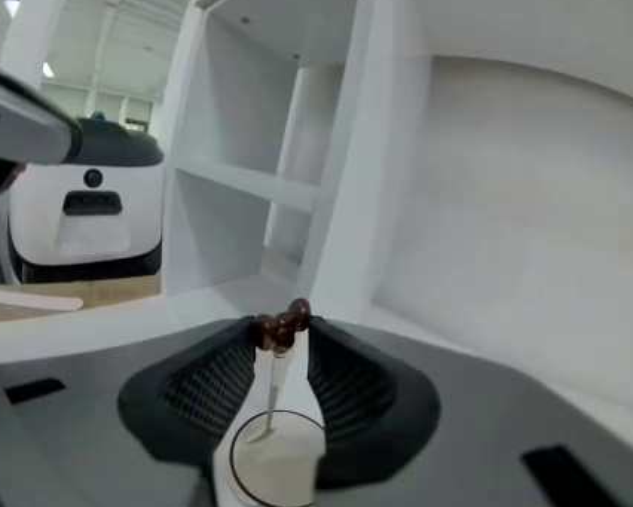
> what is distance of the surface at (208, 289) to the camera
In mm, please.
Around 415 millimeters
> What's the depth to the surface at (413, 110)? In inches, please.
Around 8.9 inches
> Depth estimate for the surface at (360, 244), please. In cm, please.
Around 21.5 centimeters
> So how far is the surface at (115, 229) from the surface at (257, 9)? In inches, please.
Around 26.2 inches
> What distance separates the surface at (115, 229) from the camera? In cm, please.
Around 50.0 centimeters
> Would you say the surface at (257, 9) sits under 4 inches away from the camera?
No
